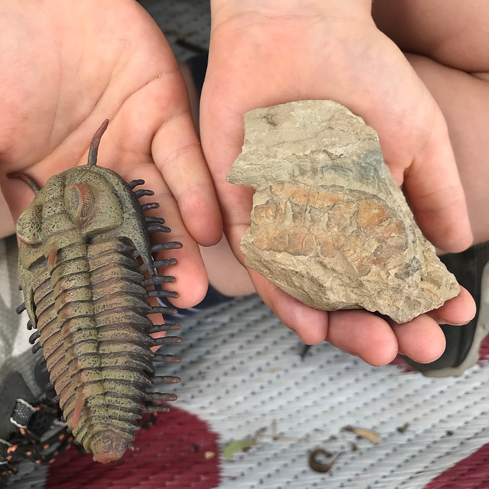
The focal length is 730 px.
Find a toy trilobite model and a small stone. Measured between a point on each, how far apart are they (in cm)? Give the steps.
Toy trilobite model: pixel (95, 299), depth: about 24.1 cm
Small stone: pixel (333, 215), depth: about 23.8 cm
Gap in the image plane: about 8.3 cm
Depth gap = 24.1 - 23.8 = 0.3 cm
Distance = sqrt(gap in the image plane^2 + depth gap^2) = sqrt(8.3^2 + 0.3^2) = 8.3 cm
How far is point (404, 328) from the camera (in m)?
0.24
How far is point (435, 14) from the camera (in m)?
0.31
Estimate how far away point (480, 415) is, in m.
0.33
